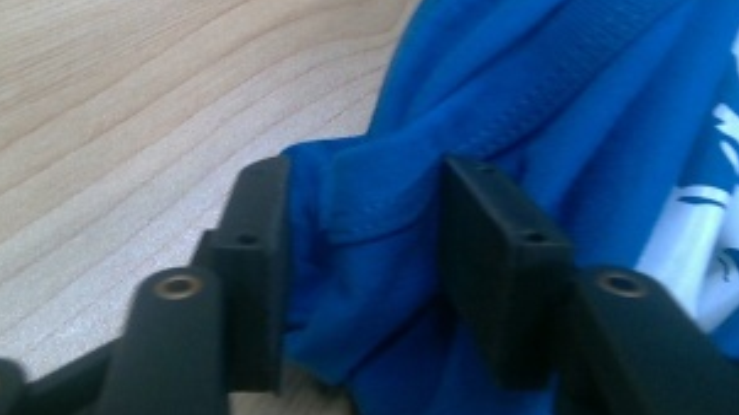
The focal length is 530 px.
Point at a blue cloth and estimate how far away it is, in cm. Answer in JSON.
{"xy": [561, 72], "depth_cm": 10.2}
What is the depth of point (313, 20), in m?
0.18
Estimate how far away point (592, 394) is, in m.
0.06
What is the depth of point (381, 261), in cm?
9.0
